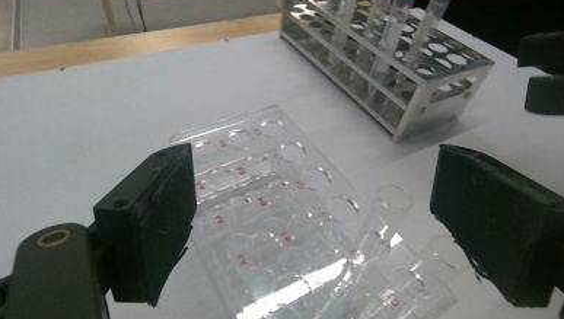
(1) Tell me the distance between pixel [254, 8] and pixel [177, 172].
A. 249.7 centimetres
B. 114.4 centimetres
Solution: A
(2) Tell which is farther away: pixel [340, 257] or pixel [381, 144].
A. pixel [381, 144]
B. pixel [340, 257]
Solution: A
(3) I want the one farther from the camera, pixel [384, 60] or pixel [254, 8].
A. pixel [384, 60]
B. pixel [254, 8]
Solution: B
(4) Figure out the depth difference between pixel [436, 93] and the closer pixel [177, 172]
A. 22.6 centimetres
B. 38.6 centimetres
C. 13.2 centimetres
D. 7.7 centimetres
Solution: A
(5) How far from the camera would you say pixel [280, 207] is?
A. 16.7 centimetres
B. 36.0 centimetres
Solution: A
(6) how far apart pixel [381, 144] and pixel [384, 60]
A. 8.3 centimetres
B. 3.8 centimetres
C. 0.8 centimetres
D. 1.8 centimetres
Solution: A
